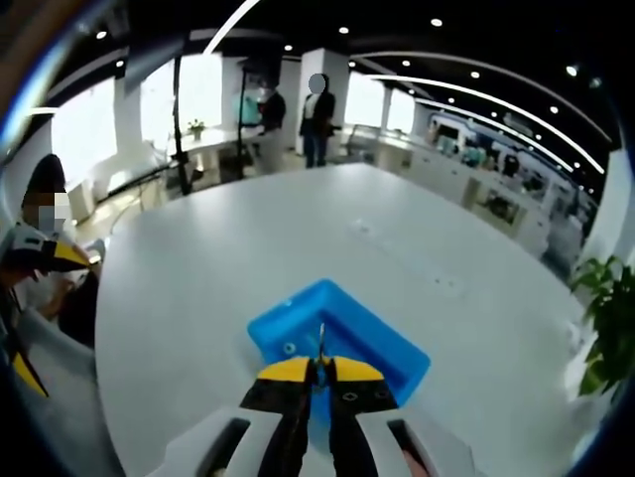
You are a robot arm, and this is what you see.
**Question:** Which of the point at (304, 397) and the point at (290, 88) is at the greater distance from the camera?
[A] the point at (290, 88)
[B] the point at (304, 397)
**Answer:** [A]

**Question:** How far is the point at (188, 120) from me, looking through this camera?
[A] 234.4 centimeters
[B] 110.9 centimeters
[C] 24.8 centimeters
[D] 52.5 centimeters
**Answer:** [A]

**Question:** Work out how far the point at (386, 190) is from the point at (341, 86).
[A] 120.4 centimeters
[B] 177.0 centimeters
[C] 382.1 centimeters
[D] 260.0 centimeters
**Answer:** [C]

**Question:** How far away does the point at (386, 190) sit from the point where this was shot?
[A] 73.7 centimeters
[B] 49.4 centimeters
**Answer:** [A]

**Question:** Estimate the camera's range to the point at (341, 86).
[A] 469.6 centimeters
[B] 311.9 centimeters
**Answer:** [B]

